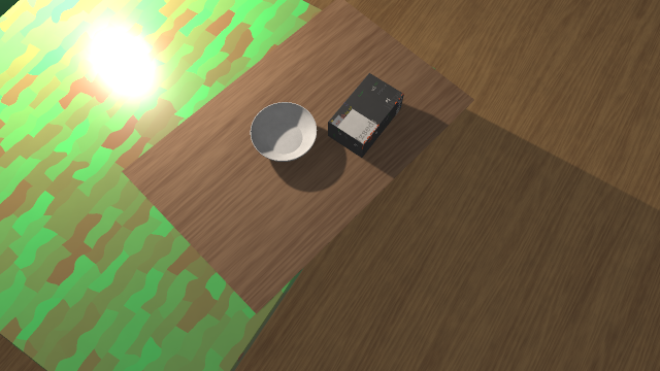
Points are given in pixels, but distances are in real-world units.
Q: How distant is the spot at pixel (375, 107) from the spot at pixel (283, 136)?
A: 200 millimetres.
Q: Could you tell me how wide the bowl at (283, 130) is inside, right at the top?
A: 132 millimetres.
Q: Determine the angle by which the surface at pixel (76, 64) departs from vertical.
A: 90°.
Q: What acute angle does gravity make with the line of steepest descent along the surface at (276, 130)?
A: 88°.
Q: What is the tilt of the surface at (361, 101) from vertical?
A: 90°.
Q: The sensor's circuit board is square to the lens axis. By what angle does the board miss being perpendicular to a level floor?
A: 68°.
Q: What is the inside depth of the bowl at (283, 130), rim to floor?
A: 31 millimetres.
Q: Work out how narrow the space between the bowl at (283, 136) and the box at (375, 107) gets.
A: 23 millimetres.
